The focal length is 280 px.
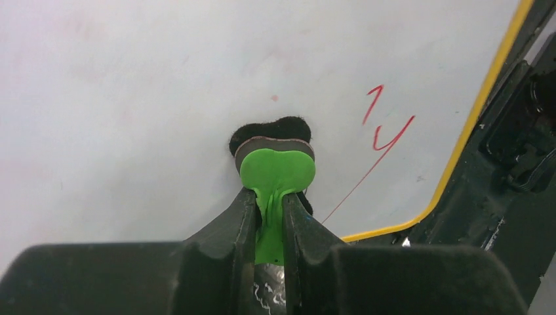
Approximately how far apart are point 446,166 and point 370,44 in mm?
100

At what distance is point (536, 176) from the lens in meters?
0.272

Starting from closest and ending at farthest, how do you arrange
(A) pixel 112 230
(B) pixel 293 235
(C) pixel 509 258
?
(B) pixel 293 235, (A) pixel 112 230, (C) pixel 509 258

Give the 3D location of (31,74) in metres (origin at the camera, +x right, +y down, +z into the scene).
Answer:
(-0.086, -0.030, 0.099)

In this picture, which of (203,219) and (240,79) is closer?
(240,79)

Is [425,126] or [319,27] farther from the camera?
[425,126]

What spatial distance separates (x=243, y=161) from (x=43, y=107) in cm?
7.8

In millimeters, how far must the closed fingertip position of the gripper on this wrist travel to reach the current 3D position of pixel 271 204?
26

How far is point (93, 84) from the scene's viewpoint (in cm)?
10.6

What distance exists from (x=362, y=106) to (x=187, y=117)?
8.4cm

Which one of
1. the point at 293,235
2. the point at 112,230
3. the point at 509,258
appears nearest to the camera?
the point at 293,235

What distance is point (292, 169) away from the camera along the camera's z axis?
123mm

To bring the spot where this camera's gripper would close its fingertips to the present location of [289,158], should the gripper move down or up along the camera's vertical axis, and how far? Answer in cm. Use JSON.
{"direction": "up", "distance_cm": 1.8}

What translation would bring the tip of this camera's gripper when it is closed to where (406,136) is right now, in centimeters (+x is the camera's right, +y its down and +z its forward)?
(7.7, -3.1, 0.8)

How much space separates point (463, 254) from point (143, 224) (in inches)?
5.65

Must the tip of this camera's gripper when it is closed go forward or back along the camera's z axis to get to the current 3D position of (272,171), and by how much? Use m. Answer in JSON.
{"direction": "back", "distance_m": 0.027}

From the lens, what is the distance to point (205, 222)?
0.152 m

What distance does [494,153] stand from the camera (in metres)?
0.275

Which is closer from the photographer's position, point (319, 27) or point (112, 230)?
point (319, 27)

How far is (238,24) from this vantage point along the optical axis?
0.361 ft

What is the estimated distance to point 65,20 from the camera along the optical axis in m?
0.094

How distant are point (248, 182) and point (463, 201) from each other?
24.2 centimetres

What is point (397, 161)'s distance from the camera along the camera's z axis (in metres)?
0.167

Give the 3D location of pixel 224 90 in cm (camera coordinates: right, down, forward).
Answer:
(-2.1, -3.0, 12.2)

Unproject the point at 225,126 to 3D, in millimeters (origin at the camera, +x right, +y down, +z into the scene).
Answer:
(-22, -15, 130)

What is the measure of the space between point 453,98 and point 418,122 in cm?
2.2

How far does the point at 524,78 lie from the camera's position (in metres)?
0.304
